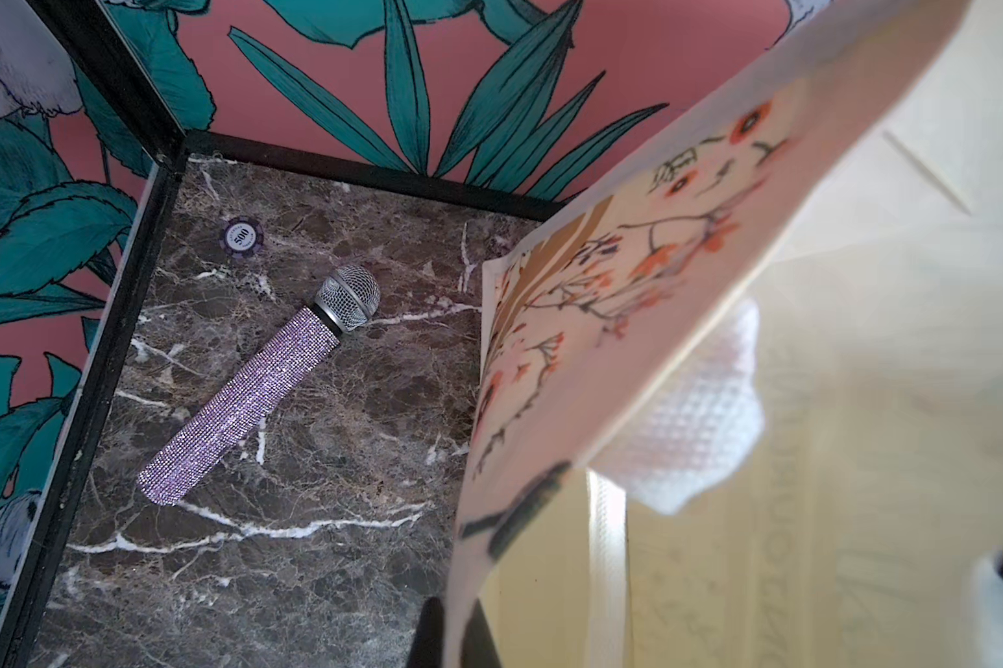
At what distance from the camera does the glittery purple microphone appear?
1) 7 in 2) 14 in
2)
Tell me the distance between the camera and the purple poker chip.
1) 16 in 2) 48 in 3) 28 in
1)
